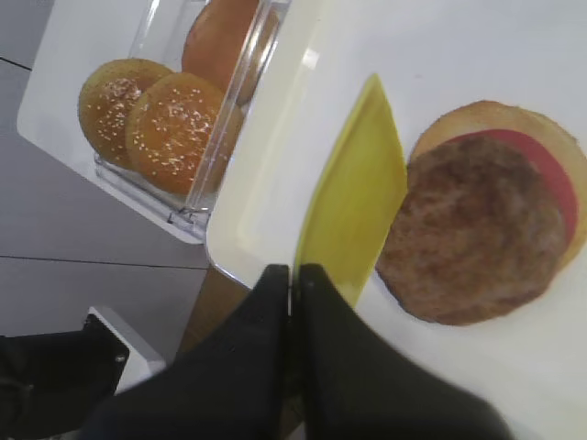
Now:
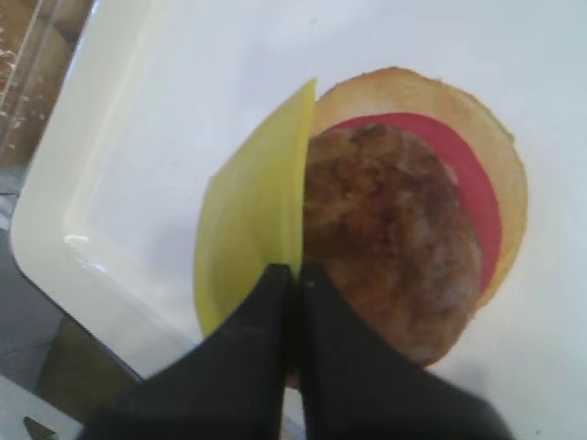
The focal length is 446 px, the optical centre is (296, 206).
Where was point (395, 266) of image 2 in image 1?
[500, 229]
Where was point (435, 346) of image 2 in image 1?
[534, 278]
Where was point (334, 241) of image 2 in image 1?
[453, 218]
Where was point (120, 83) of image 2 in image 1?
[274, 133]
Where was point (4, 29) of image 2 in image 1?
[201, 101]
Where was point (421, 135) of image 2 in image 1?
[510, 142]
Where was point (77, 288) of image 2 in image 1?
[252, 278]
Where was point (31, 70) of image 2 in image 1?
[220, 127]
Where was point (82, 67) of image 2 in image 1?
[251, 123]
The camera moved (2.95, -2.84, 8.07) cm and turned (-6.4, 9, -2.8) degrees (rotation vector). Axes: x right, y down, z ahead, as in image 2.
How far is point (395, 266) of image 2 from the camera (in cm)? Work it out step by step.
Match in image 1: (500, 229)
Lens distortion: small
Without the rotation = (500, 229) rotated by (6.4, -9, 2.8) degrees = (420, 187)
Shift in y = 187 - 266 = -79 px
Pixels from centre = 187 - 206 = -19 px
Depth = (focal length * move down - pixels from centre * move ahead) / shift = (446 * (-2.84) - (-19) * 8.07) / (-79) = (-1266.64 - (-153.33)) / (-79) = -1113.31 / (-79) = 14.1 cm
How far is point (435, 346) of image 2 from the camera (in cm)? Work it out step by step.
Match in image 1: (534, 278)
Lens distortion: small
Without the rotation = (534, 278) rotated by (6.4, -9, 2.8) degrees = (446, 233)
Shift in y = 233 - 346 = -113 px
Pixels from centre = 233 - 206 = 27 px
Depth = (focal length * move down - pixels from centre * move ahead) / shift = (446 * (-2.84) - 27 * 8.07) / (-113) = (-1266.64 - 217.89) / (-113) = -1484.53 / (-113) = 13.1 cm
